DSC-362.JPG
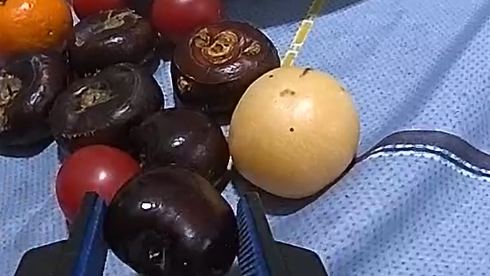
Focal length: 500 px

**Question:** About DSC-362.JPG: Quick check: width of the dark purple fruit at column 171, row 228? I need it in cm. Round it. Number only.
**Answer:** 3

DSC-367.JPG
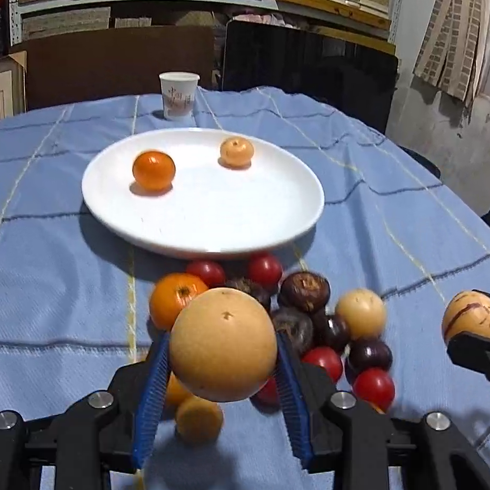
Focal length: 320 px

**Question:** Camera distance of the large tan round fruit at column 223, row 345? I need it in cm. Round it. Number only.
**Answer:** 10

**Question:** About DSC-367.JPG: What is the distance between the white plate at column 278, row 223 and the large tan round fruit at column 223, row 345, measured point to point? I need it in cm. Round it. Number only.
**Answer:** 24

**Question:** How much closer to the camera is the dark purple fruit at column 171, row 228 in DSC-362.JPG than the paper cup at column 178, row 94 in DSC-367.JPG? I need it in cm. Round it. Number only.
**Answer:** 41

